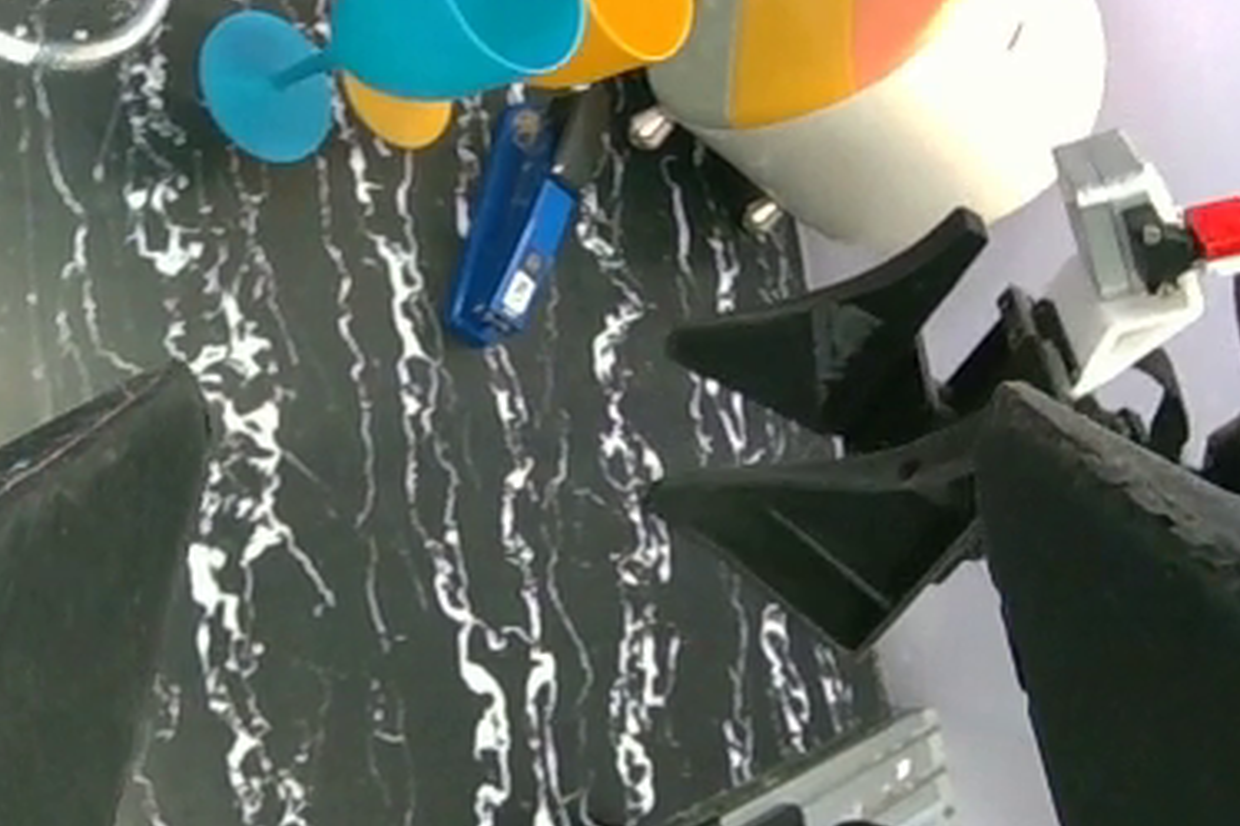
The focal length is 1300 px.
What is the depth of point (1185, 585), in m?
0.093
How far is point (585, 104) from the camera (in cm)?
72.0
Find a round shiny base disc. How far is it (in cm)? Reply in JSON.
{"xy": [273, 117], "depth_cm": 61.9}
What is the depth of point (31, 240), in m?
0.517
